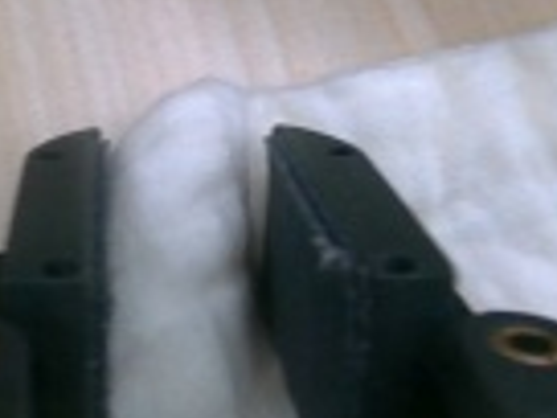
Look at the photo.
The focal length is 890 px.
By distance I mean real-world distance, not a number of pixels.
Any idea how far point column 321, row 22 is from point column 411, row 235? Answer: 5.9 centimeters.
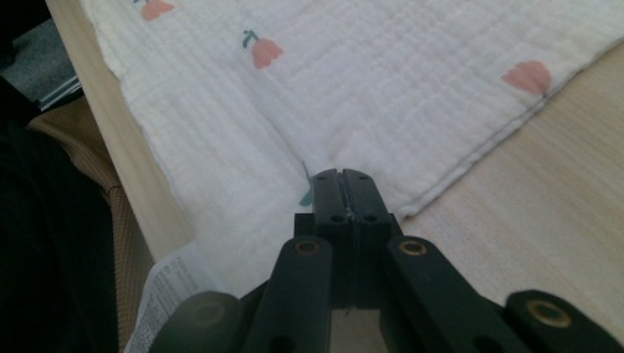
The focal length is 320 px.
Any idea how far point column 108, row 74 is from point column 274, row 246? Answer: 14.3 centimeters.
